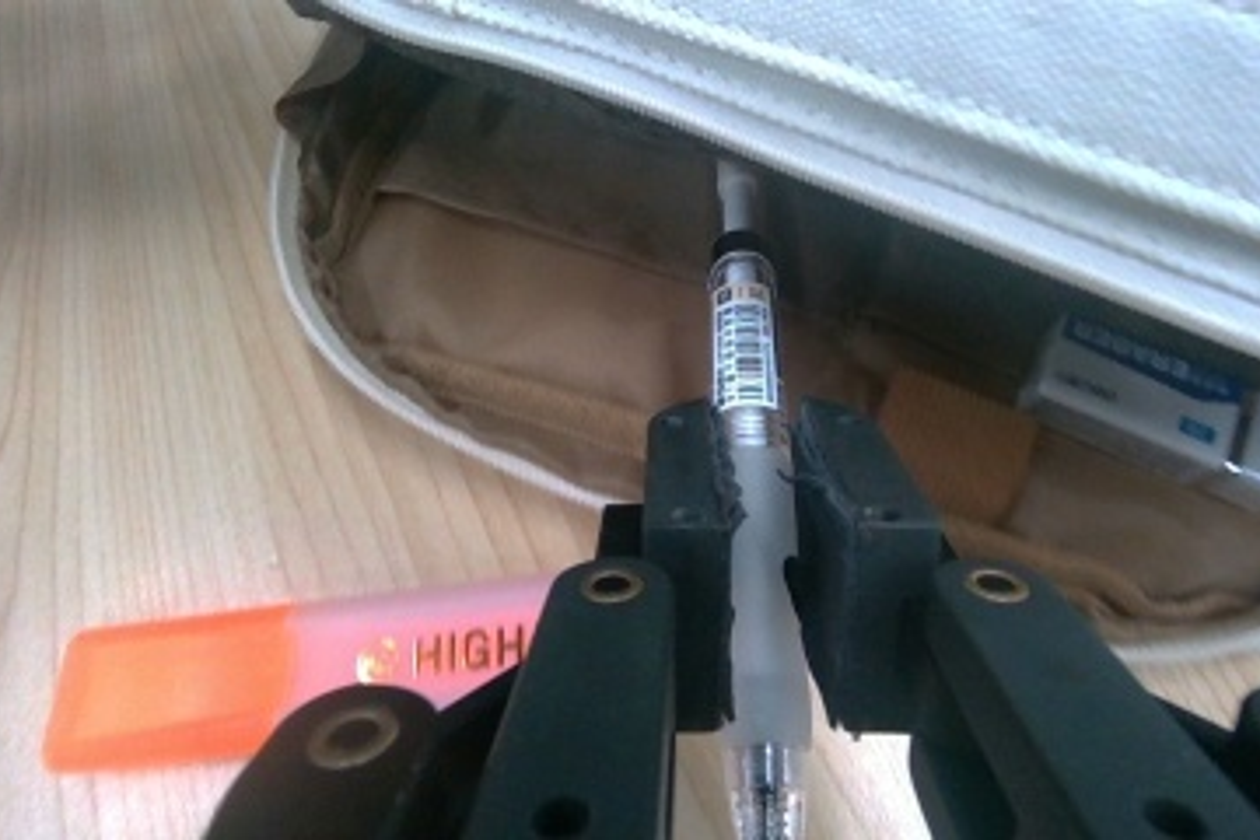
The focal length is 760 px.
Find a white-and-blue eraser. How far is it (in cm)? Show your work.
Position in the image: (1153, 411)
Endpoints: (1152, 466), (1196, 363)
Size in the image = sqrt((1196 - 1152)^2 + (466 - 363)^2) = 112 px
Physical size ≈ 1.9 cm
Distance from the camera = focal length * physical size / size in the image = 760 * 1.9 / 112 = 12.9 cm
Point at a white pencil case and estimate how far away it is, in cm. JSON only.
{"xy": [1037, 120], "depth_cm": 8.2}
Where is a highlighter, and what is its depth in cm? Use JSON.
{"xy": [278, 677], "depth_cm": 12.4}
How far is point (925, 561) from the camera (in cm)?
7.0
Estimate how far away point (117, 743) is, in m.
0.125
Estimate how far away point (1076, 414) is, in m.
0.130
